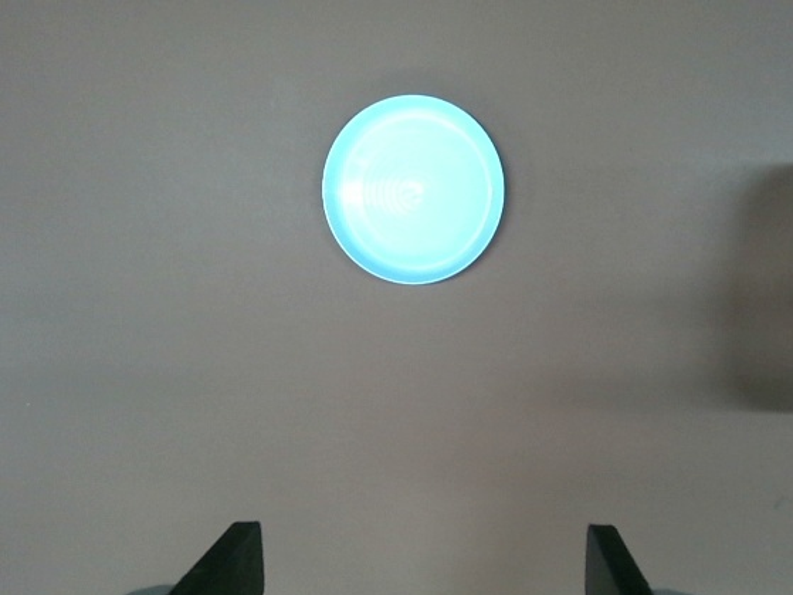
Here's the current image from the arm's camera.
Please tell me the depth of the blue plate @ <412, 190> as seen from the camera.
564 mm
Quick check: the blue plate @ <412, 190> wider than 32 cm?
No
